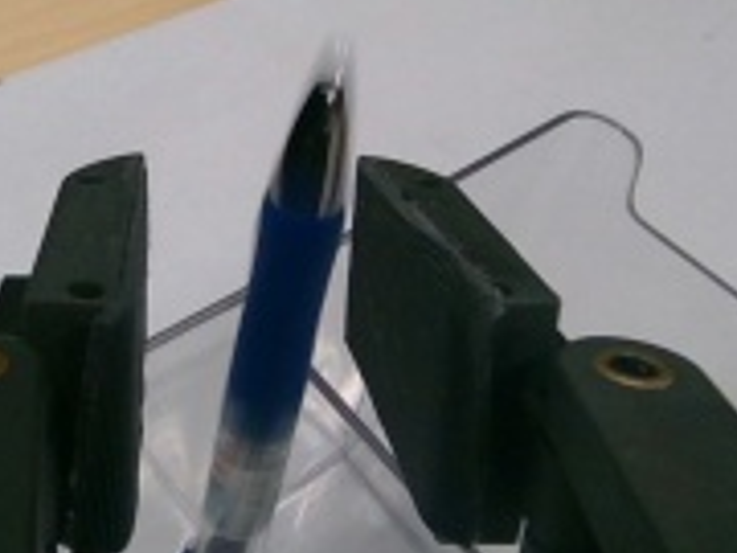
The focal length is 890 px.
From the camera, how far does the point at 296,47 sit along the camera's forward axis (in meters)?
0.347

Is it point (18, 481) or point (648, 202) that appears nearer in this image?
point (18, 481)

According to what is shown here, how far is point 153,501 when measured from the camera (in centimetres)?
22.0

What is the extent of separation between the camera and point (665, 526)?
0.204ft

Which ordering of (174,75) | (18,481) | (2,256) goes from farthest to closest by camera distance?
(174,75), (2,256), (18,481)

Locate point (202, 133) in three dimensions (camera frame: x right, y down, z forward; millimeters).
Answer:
(-59, -51, 307)

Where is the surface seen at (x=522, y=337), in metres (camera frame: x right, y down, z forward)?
(0.013, 0.005, 0.083)

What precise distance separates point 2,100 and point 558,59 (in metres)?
0.218

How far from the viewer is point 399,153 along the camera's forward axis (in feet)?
1.048

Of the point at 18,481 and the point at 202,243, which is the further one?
the point at 202,243

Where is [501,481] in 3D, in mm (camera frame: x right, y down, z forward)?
(12, 19, 88)

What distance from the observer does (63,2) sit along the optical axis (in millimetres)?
375

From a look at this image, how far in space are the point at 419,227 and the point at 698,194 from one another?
26.5 centimetres

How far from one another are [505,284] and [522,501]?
2.1 cm

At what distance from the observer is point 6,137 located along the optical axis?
11.37 inches

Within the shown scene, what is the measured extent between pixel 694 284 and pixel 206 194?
0.157 m

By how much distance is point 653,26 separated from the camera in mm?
398

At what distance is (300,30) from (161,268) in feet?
0.441

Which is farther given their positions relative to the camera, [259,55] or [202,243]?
[259,55]

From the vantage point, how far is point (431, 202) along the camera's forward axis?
0.326ft

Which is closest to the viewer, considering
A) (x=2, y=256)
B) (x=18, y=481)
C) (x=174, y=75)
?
(x=18, y=481)

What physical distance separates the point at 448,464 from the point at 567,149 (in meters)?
0.115

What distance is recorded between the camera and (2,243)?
26.1cm
